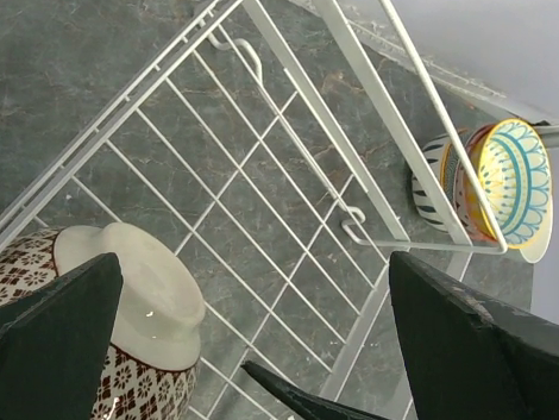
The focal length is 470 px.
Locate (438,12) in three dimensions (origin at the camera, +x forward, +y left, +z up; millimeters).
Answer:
(398, -136, 169)

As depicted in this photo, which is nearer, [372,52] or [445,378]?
[445,378]

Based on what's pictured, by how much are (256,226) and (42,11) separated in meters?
0.206

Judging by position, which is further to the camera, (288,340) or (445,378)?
(288,340)

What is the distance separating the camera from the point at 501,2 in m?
0.378

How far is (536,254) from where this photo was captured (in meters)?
0.577

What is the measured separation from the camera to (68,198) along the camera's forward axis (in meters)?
0.272

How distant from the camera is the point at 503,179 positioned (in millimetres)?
502

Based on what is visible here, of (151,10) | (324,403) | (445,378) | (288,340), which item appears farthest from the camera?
(288,340)

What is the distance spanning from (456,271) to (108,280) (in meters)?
0.299

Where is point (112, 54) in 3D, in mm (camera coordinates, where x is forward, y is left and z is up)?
(287, 106, 99)

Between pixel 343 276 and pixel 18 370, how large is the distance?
370 millimetres

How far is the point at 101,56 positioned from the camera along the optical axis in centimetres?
28.2

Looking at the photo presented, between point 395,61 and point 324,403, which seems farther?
point 395,61

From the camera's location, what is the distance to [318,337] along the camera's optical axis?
41.5 centimetres

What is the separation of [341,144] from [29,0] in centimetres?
22.8

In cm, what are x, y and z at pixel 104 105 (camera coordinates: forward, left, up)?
(28.4, 11.0, 6.6)

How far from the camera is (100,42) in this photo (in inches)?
11.08

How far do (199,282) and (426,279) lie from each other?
23.8 cm

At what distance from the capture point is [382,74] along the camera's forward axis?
47.3 cm

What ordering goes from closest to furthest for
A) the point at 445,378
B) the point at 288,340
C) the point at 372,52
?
the point at 445,378
the point at 288,340
the point at 372,52

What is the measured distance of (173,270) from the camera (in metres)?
0.197
